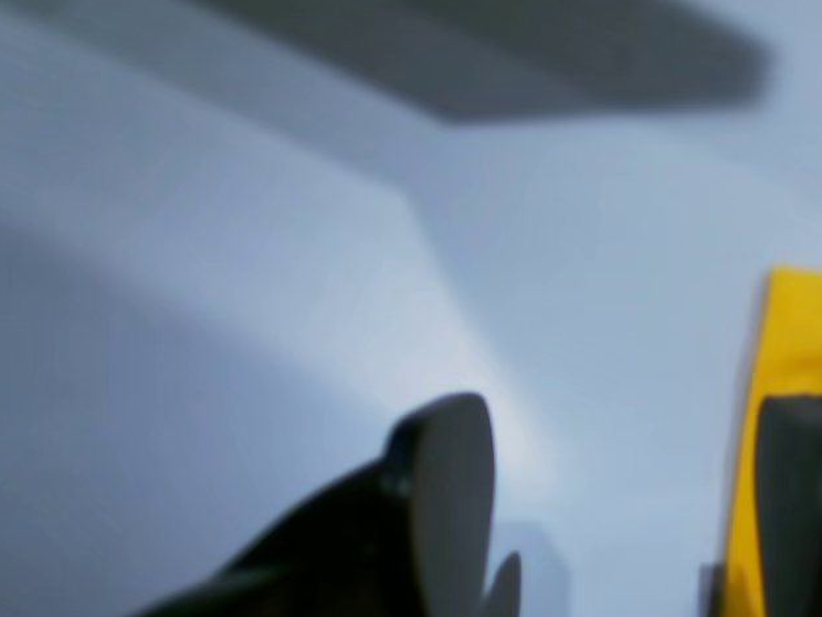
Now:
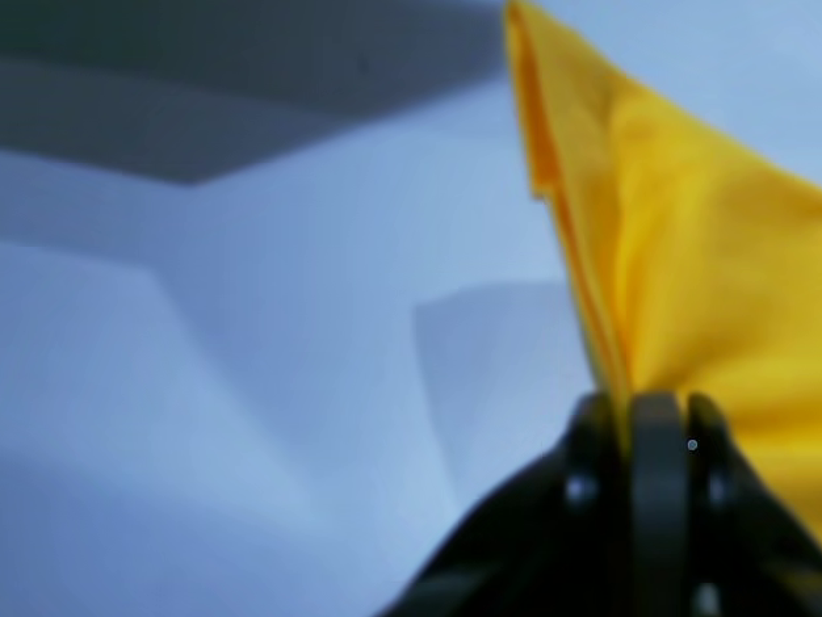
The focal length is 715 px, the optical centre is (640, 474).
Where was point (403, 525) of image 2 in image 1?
[612, 491]
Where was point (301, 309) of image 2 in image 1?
[536, 267]
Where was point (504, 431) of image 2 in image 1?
[713, 428]
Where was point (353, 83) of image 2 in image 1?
[608, 69]
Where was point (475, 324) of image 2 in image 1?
[697, 326]
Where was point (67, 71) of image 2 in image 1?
out of view
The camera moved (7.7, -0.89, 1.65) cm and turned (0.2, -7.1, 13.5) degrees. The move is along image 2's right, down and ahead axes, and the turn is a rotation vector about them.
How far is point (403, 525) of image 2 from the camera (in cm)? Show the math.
In image 1: (612, 491)
Lens distortion: small
Without the rotation = (612, 491) rotated by (-0.2, 7.1, -13.5) degrees = (705, 489)
Parallax in x = 705 - 403 = 302 px
Pixels from centre = 705 - 640 = 65 px
Depth = (focal length × move right - pixels from centre × move ahead) / parallax = (715 × 7.7 - 65 × 1.65) / 302 = (5505.5 - 107.25) / 302 = 5398.25 / 302 = 17.9 cm
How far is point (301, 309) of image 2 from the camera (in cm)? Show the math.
In image 1: (536, 267)
Lens distortion: small
Without the rotation = (536, 267) rotated by (-0.2, 7.1, -13.5) degrees = (580, 292)
Parallax in x = 580 - 301 = 279 px
Pixels from centre = 580 - 640 = -60 px
Depth = (focal length × move right - pixels from centre × move ahead) / parallax = (715 × 7.7 - (-60) × 1.65) / 279 = (5505.5 - (-99)) / 279 = 5604.5 / 279 = 20.1 cm
